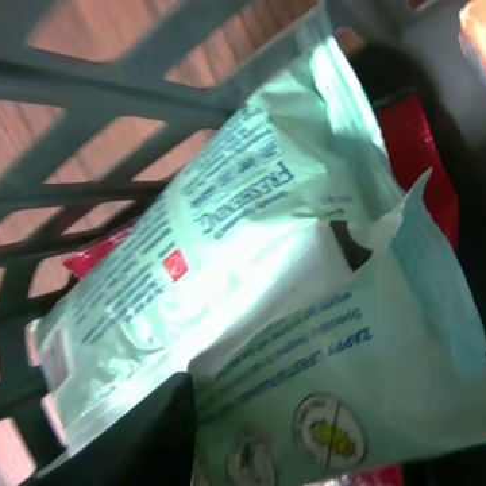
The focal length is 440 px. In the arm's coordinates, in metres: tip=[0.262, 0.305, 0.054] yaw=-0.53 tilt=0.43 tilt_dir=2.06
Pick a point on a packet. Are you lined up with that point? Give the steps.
Packet: at (228, 251)
Where the gripper would land: (287, 398)
Offset right in the picture ≈ -0.007 m
Offset up in the picture ≈ 0.035 m
Picture right, in the arm's axes = (cos(yaw), sin(yaw)) = (cos(-0.53), sin(-0.53)) = (0.863, -0.506)
Picture up, in the arm's axes = (-sin(yaw), cos(yaw)) = (0.506, 0.863)
Move = offset right * picture right + offset up * picture up = -0.007 * (0.863, -0.506) + 0.035 * (0.506, 0.863) = (0.012, 0.034) m
New position = tip + move = (0.262, 0.305) + (0.012, 0.034) = (0.274, 0.339) m
Distance to move = sqrt(0.012^2 + 0.034^2) = 0.036 m
Lined up (within 0.02 m)? 0.036 >= 0.02, so no
